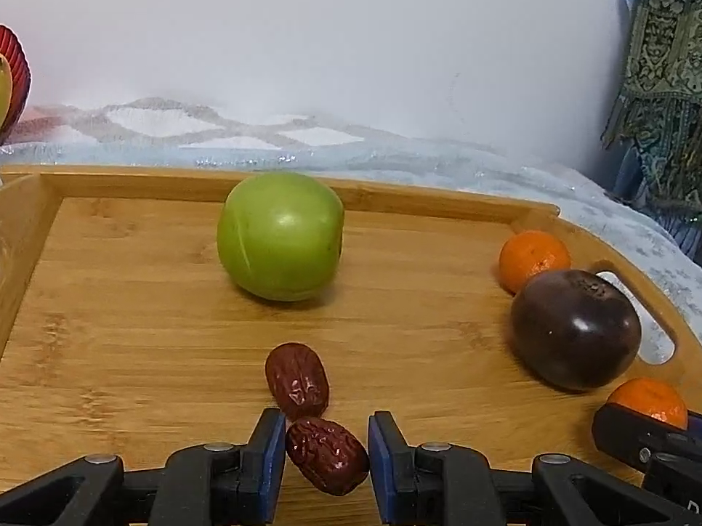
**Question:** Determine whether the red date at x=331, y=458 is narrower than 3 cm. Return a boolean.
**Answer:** true

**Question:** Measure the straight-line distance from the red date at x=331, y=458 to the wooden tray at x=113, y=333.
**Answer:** I'd say 12.2 cm.

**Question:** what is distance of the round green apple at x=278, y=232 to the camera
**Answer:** It's about 22.3 cm away.

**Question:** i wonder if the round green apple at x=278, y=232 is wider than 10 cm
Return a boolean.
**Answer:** false

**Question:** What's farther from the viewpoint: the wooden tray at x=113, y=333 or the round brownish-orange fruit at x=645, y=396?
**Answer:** The wooden tray, I'd say.

